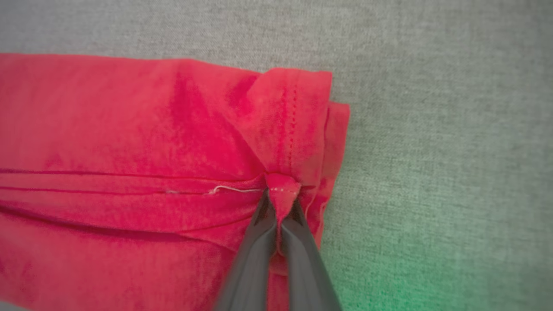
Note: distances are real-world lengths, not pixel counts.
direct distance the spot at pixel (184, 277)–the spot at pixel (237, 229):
3 centimeters
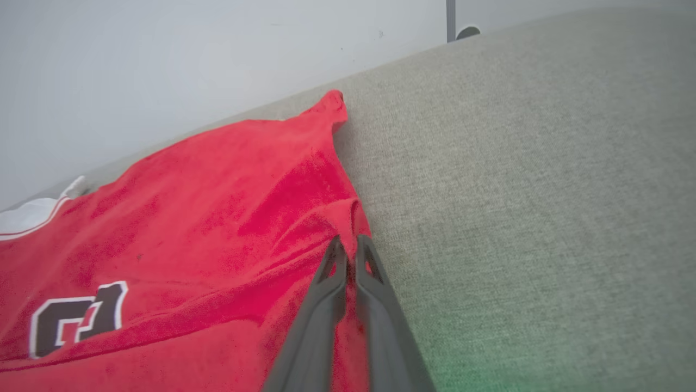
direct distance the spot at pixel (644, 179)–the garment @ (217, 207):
24 centimeters
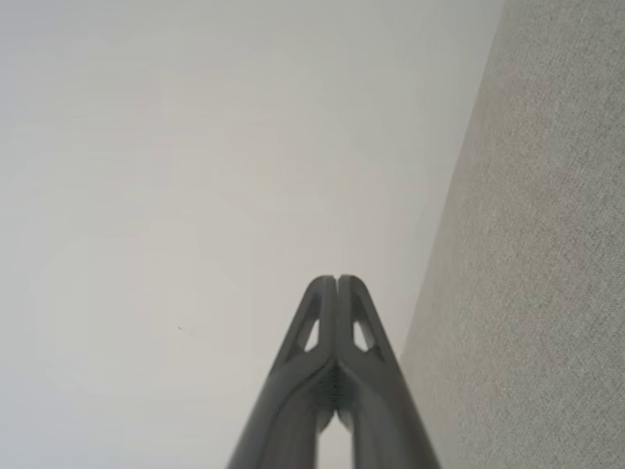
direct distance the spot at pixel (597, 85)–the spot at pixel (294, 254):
55 centimeters
